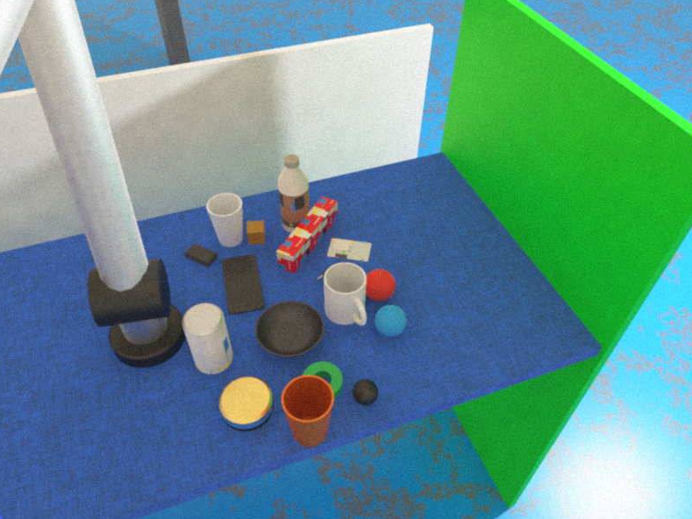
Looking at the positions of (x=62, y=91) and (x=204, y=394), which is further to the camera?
(x=204, y=394)

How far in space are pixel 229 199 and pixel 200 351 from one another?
36.6 cm

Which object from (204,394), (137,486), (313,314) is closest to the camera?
(137,486)

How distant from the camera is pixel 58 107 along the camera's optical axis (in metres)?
0.715

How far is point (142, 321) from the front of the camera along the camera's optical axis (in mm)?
929

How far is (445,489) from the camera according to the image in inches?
64.08

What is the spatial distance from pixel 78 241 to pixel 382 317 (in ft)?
2.215

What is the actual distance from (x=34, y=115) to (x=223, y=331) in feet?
2.098

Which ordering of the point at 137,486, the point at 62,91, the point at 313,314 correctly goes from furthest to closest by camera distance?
the point at 313,314, the point at 137,486, the point at 62,91

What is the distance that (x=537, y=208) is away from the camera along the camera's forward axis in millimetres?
1102

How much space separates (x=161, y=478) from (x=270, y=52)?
88.6cm

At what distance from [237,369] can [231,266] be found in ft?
0.789

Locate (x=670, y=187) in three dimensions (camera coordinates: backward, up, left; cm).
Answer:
(-79.2, 10.2, -45.7)

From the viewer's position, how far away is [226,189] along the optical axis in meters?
1.446

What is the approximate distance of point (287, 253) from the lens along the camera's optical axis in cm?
110.5

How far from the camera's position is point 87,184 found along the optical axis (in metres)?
0.775

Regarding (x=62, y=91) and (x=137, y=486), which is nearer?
(x=62, y=91)

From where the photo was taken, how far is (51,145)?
3.934 ft

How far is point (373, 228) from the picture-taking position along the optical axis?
1.227 metres

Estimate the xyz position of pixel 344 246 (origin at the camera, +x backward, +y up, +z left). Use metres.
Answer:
(-1.186, 0.027, 0.004)

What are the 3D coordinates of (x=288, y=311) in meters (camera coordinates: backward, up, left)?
(-1.049, -0.098, 0.108)

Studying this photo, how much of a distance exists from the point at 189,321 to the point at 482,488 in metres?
1.130

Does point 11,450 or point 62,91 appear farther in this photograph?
point 11,450
